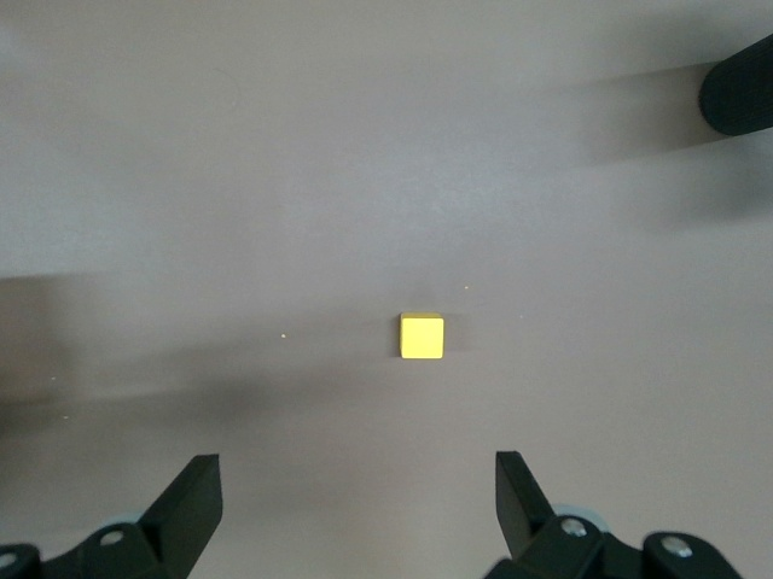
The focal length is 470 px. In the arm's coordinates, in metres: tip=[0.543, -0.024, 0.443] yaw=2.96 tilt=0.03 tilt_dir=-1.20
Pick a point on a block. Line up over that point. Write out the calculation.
Block: at (422, 337)
Where the gripper would land: (383, 306)
Error right in the picture ≈ 0.048 m
Error up in the picture ≈ -0.034 m
Picture right, in the arm's axes = (cos(yaw), sin(yaw)) = (cos(2.96), sin(2.96)) = (-0.984, 0.181)
Picture up, in the arm's axes = (-sin(yaw), cos(yaw)) = (-0.181, -0.984)
Move = error right × picture right + error up × picture up = 0.048 × (-0.984, 0.181) + (-0.034) × (-0.181, -0.984) = (-0.041, 0.042) m
Goal = tip + move = (0.543, -0.024) + (-0.041, 0.042) = (0.502, 0.018) m
Length of the move = √((-0.041)² + 0.042²) = 0.059 m
Lined up already (within 0.02 m)? 0.059 ≥ 0.02, so no
